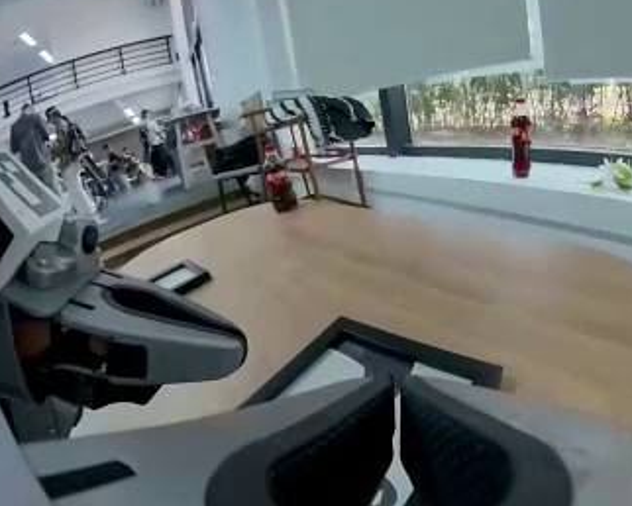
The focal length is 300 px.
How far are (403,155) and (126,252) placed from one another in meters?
2.518

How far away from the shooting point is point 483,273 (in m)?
0.300

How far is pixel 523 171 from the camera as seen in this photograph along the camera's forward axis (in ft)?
2.480

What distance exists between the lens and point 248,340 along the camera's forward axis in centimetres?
32.1

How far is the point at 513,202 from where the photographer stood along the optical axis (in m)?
0.765

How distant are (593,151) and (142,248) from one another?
315.7 centimetres

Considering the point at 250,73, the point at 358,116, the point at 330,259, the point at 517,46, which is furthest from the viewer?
the point at 250,73

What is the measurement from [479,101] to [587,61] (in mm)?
558

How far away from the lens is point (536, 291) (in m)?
0.245

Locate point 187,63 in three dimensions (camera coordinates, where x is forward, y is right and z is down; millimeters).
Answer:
(6315, -3260, -4342)

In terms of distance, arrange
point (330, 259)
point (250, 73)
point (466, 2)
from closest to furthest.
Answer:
point (330, 259)
point (466, 2)
point (250, 73)

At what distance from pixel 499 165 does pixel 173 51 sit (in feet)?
28.216

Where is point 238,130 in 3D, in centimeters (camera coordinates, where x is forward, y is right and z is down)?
(328.5, -92.3, -136.7)

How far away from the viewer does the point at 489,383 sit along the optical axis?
0.585 feet

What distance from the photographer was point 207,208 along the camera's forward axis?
2.864m

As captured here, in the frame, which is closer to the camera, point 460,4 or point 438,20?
point 460,4

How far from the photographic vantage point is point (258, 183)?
290.4cm

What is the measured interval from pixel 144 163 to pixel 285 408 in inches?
325.27

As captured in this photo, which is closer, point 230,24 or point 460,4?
point 460,4

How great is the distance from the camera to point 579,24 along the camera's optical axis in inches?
19.22

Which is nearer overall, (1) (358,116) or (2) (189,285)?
(2) (189,285)

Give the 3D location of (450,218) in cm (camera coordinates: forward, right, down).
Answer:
(106.0, 51.5, -13.1)

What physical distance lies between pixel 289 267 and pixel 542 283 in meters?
0.339
